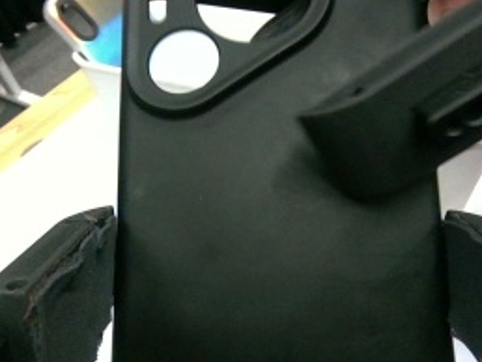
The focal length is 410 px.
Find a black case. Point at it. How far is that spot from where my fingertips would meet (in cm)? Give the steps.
Where the fingertips would meet: at (273, 245), depth ≈ 11.4 cm
Black case: at (281, 334), depth ≈ 8.8 cm
Forward = object depth - fingertip depth = 8.8 - 11.4 = -2.6 cm
Right of the fingertips ≈ 0.0 cm
Down from the fingertips ≈ 1.8 cm
Distance = √(forward² + right² + down²) = √((-2.6)² + 0.0² + 1.8²) = 3.2 cm
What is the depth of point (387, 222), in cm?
8.7
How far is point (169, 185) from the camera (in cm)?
9.5
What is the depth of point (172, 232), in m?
0.09
